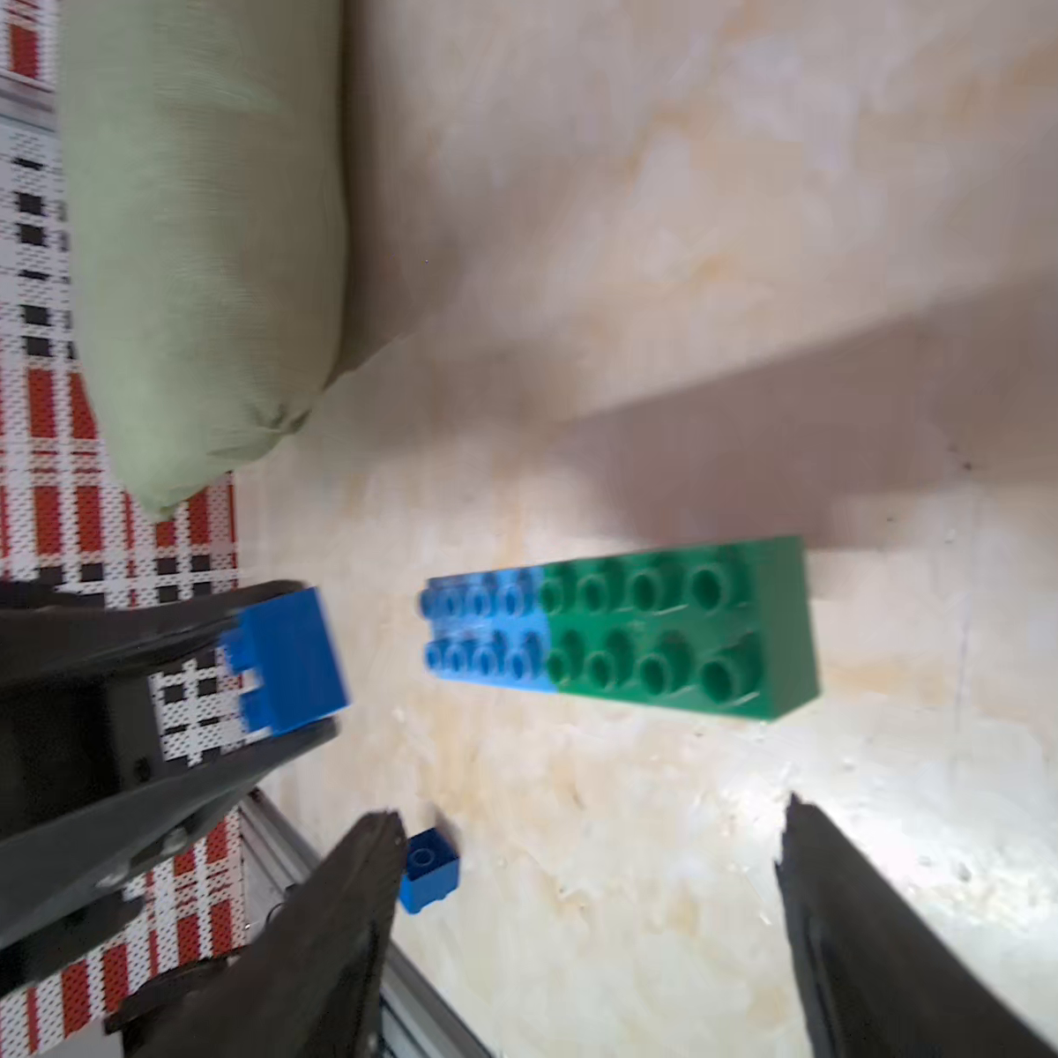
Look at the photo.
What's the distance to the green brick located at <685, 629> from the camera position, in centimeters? 12.2 centimeters
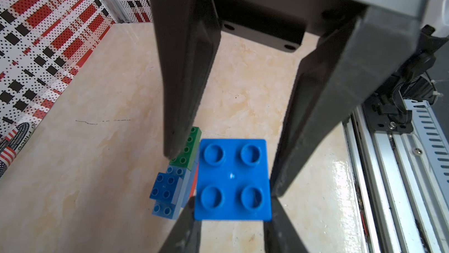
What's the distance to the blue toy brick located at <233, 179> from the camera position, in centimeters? 8.2 centimeters
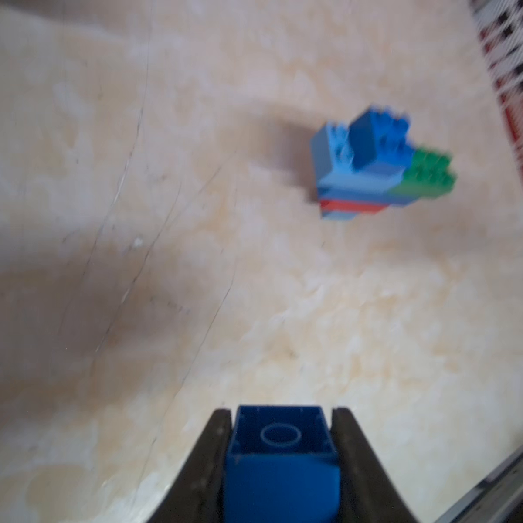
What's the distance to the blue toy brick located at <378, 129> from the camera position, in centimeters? 17.6 centimeters
